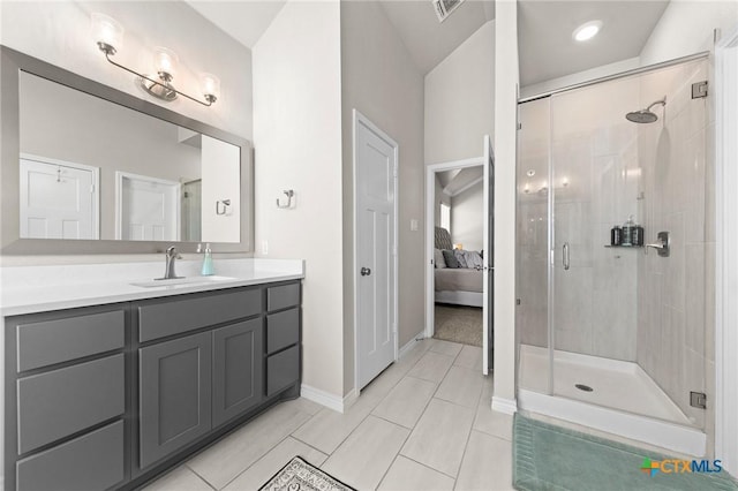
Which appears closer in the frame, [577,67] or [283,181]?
[283,181]

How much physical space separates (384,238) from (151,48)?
203cm

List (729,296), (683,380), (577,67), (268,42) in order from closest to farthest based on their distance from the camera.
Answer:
1. (729,296)
2. (683,380)
3. (268,42)
4. (577,67)

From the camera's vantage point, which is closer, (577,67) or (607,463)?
(607,463)

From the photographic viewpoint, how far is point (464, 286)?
4598mm

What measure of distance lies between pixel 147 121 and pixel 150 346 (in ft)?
4.55

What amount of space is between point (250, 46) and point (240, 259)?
176 cm

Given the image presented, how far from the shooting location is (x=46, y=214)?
1.37 meters

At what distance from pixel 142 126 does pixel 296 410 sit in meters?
2.05

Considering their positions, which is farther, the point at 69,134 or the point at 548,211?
the point at 548,211

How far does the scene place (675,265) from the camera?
5.97 ft

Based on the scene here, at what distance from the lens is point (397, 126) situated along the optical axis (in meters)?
2.71

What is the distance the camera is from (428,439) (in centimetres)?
161

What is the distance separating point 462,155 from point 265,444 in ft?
10.2

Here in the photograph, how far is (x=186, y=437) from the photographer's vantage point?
4.45 feet

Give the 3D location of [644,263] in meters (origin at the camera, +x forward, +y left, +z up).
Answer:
(2.25, -2.18, -0.14)

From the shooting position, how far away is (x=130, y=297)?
1.17 metres

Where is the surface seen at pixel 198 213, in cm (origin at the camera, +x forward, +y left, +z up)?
(200, 120, 22)

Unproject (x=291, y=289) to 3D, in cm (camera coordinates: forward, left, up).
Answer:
(196, 54, -31)

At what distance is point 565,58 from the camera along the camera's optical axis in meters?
2.68

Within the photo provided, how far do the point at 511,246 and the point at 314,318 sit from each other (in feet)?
4.68

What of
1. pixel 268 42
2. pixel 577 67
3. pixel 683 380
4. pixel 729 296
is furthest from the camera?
pixel 577 67

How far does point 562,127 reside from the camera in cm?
238
